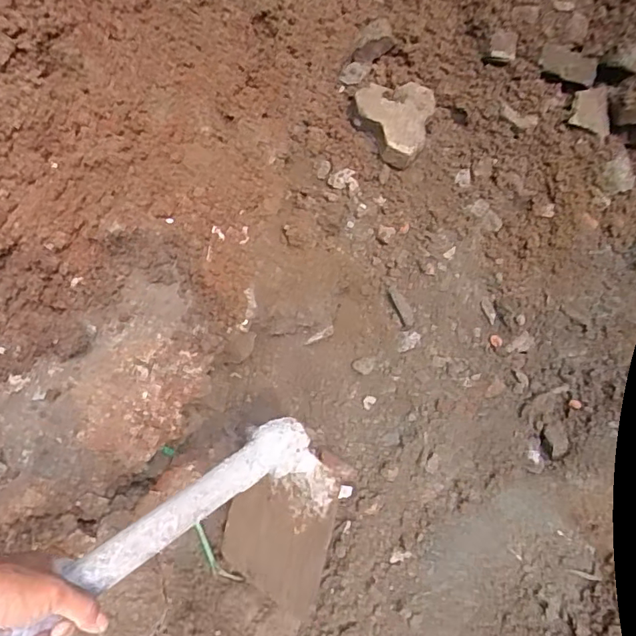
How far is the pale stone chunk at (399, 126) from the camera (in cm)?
105.2
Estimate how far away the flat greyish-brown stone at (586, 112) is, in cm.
113.6
